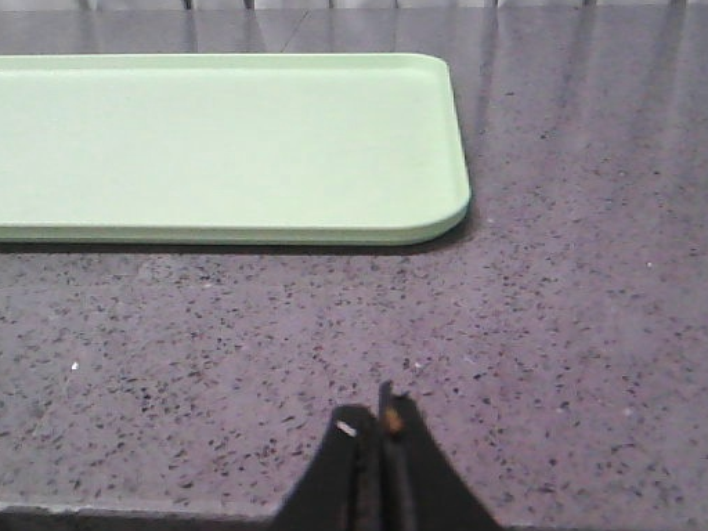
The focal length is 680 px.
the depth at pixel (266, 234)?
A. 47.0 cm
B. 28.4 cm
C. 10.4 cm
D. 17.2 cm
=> B
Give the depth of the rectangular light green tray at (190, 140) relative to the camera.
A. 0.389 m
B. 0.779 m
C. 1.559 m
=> A
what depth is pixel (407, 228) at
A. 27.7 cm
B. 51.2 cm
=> A
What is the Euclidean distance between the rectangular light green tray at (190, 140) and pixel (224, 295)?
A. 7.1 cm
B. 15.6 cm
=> B
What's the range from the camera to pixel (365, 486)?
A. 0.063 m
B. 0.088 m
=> B
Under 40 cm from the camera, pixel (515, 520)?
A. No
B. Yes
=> B
